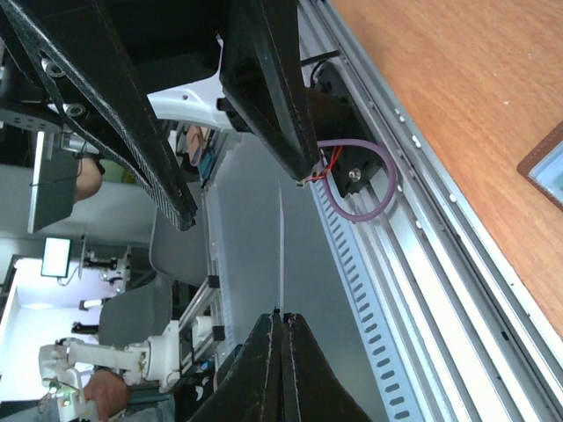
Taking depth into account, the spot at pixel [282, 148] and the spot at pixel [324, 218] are 31.3 centimetres apart.
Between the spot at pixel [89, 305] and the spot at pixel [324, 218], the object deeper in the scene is the spot at pixel [89, 305].
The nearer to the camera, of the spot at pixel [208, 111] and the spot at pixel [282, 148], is the spot at pixel [282, 148].
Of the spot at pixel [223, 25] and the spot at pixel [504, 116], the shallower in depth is the spot at pixel [223, 25].
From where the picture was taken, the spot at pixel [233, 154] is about 78.7 centimetres away.
